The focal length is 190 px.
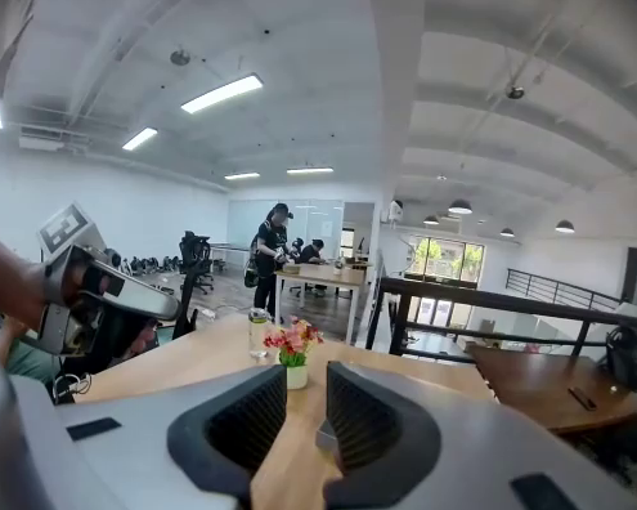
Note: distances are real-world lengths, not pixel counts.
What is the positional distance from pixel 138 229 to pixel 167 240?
0.88 meters

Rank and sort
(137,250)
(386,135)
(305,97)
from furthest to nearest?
(137,250) > (305,97) > (386,135)

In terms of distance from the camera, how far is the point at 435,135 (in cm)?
333.3

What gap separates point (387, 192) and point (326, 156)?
2427 millimetres

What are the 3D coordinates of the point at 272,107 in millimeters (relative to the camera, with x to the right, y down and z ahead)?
(-846, -2840, 3208)

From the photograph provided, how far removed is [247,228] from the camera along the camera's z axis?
5882 millimetres

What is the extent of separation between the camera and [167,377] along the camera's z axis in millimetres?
417

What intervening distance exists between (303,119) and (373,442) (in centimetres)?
455.0

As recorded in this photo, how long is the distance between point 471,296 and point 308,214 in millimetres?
5053

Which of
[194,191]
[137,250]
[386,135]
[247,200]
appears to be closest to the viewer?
[386,135]

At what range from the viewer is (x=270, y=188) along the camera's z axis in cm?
574.3

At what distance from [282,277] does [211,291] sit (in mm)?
2252

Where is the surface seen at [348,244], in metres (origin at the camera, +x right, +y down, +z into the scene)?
(0.856, -0.321, 5.589)

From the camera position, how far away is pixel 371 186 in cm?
515.5

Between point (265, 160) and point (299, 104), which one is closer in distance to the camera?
point (299, 104)

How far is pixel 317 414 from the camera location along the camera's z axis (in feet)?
1.34

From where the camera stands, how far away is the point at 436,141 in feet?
11.39

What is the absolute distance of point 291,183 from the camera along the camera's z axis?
561.8 centimetres

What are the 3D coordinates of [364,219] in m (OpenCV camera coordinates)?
(1.325, -1.020, 5.484)

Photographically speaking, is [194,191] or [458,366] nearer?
[458,366]

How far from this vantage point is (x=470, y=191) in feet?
15.66

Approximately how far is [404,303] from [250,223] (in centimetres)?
568.3

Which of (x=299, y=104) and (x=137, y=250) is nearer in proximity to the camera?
(x=299, y=104)
